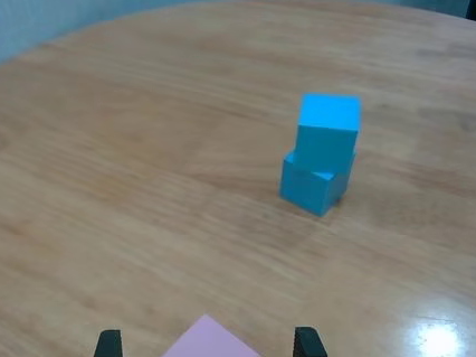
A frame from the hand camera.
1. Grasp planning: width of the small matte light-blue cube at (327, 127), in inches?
1.1in.
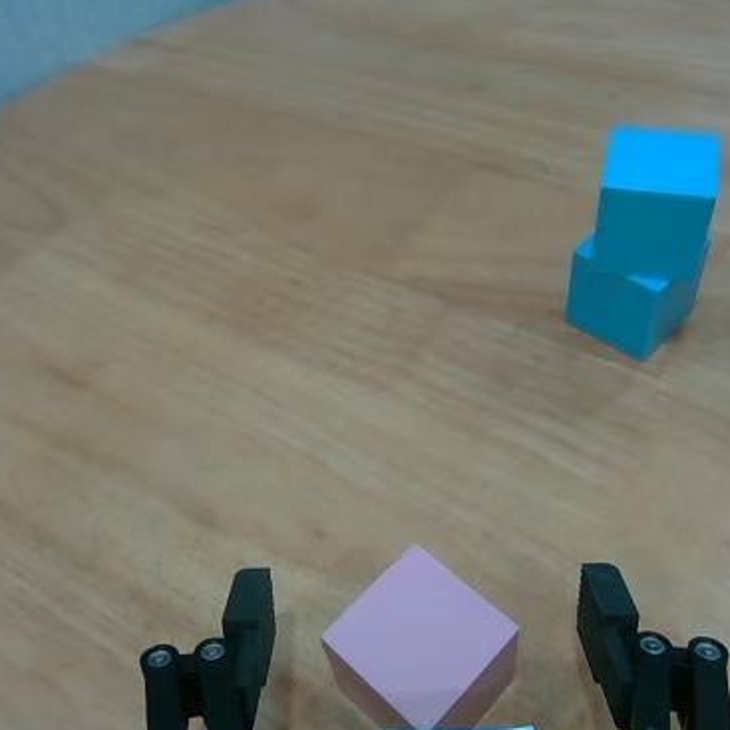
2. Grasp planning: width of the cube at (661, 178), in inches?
1.1in.
